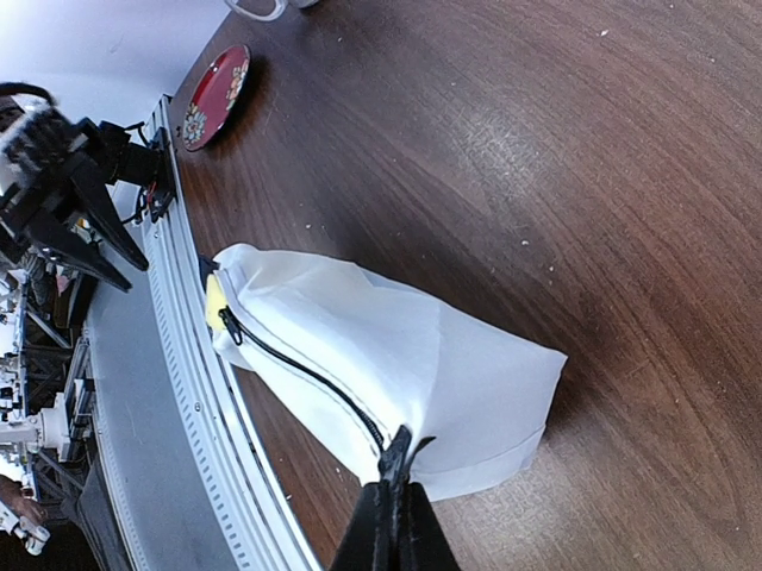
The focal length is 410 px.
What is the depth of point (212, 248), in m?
0.42
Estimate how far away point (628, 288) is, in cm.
18.2
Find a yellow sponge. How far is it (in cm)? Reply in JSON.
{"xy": [216, 296], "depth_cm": 17.8}
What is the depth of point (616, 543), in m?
0.16
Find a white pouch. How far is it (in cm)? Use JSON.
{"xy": [411, 362], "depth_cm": 11.2}
